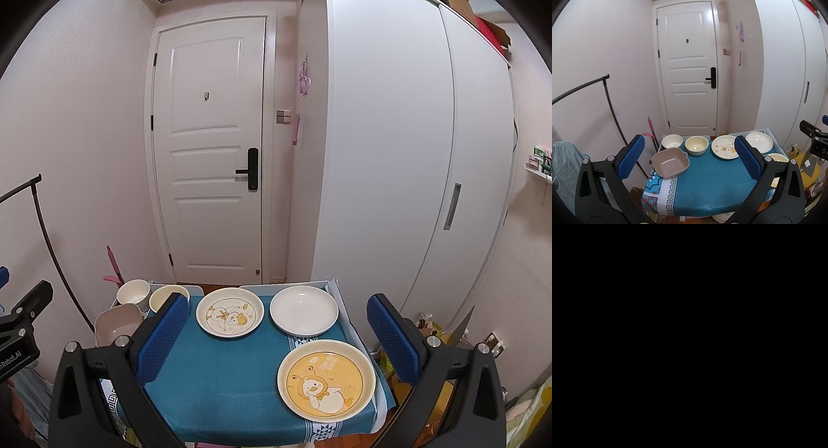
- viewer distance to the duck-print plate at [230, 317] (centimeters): 54.3
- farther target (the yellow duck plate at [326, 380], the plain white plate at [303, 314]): plain white plate
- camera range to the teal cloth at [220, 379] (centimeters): 37.2
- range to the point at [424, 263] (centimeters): 80.3
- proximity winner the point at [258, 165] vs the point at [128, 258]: point at [128, 258]
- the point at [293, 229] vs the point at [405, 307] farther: point at [293, 229]
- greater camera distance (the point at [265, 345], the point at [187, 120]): point at [187, 120]
